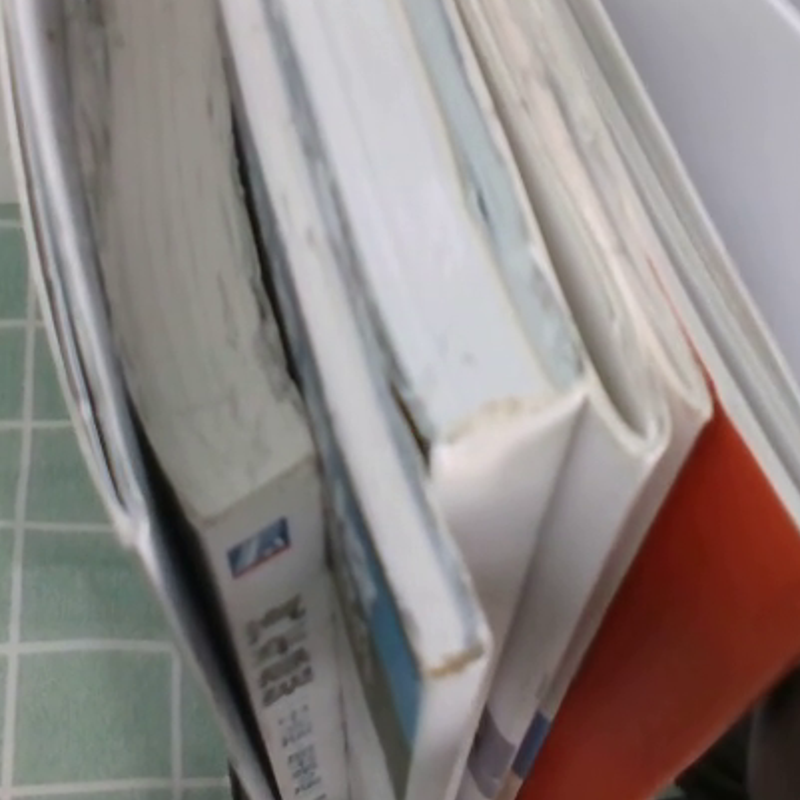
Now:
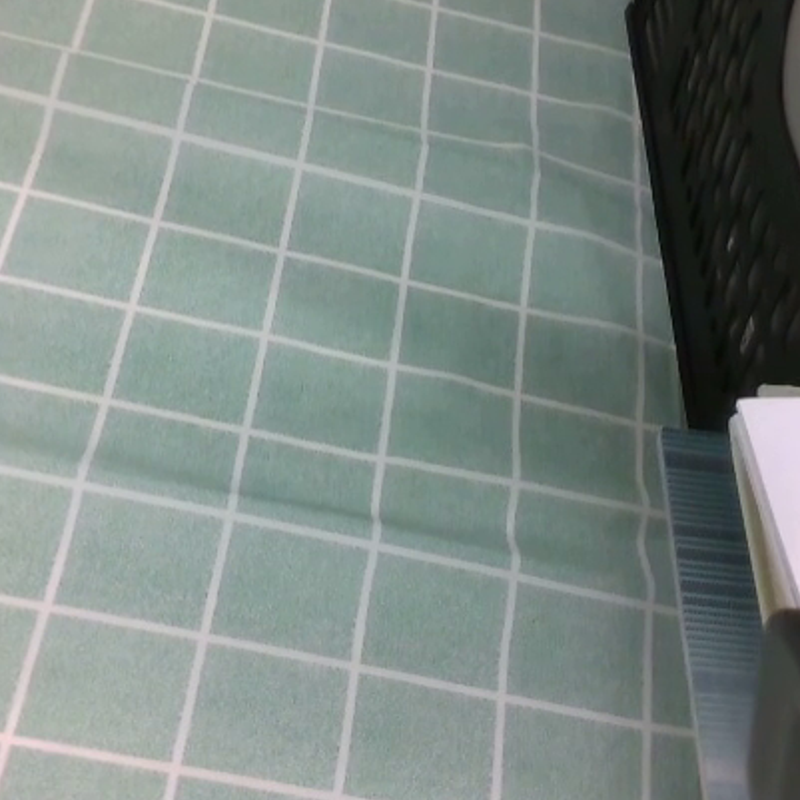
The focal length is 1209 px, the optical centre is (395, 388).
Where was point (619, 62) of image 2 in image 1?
hidden
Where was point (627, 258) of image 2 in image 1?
[157, 658]
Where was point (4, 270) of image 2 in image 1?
out of view
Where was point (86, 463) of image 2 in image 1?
out of view
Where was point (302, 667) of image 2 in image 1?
out of view
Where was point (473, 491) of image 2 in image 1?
out of view
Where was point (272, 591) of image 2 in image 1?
out of view
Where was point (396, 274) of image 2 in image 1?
out of view
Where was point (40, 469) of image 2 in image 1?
out of view
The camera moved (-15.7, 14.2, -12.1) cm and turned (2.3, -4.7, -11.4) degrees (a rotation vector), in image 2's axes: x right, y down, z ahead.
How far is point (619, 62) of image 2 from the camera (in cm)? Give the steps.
Same point in image 1: hidden, so can't triangulate
Depth ≈ 57.6 cm
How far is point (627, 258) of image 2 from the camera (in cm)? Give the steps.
Same point in image 1: (157, 658)
Lens distortion: small
Corrected for the turn = (157, 658) rotated by (-2.3, 4.7, 11.4) degrees = (203, 662)
Shift in x = 203 - 627 = -424 px
Pixels from centre = 203 - 395 = -192 px
Depth = (focal length × move right - pixels from centre × move ahead) / shift = (1209 × (-15.7) - (-192) × (-12.1)) / (-424) = (-18981.3 - 2323.2) / (-424) = -21304.5 / (-424) = 50.2 cm
